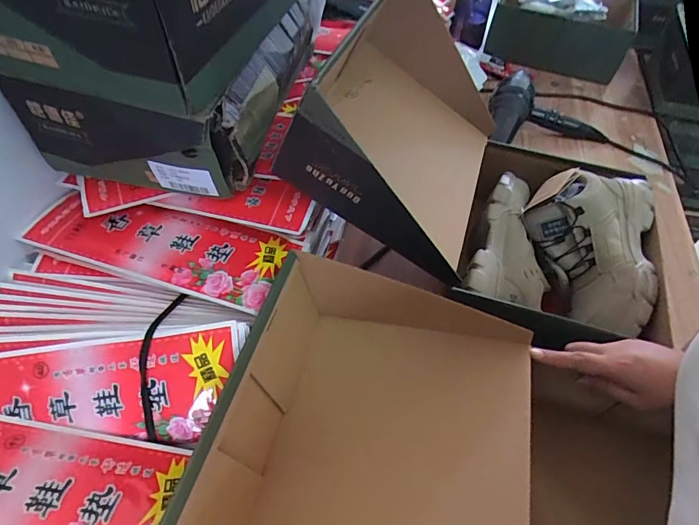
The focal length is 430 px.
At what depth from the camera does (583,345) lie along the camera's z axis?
470 mm

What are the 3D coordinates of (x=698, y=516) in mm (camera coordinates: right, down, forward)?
(198, 144, 241)

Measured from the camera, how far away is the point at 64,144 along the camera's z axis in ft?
1.41

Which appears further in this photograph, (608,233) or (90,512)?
(608,233)

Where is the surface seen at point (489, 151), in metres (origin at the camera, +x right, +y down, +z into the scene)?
(0.228, -0.180, 0.694)

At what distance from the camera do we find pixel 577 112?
40.18 inches

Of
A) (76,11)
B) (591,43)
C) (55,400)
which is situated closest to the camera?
(76,11)

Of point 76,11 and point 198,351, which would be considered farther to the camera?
point 198,351

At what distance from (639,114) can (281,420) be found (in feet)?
3.40

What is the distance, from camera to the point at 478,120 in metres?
0.68

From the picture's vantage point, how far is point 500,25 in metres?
1.12

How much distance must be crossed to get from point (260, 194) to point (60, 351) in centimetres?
25.0

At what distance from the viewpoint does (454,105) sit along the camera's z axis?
68.1 cm

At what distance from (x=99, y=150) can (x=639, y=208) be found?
68.7 centimetres

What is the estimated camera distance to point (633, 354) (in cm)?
43.4

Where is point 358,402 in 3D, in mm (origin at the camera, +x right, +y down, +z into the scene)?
(10, 158, 479)

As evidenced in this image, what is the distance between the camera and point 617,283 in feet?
1.76

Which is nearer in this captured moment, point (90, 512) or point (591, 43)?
point (90, 512)

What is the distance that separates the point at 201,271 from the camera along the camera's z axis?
0.45 meters

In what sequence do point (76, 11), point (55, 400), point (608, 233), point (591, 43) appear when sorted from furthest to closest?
point (591, 43), point (608, 233), point (55, 400), point (76, 11)

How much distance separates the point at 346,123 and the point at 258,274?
0.804 feet

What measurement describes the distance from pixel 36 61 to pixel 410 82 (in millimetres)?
471

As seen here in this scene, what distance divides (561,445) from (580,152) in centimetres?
65.1
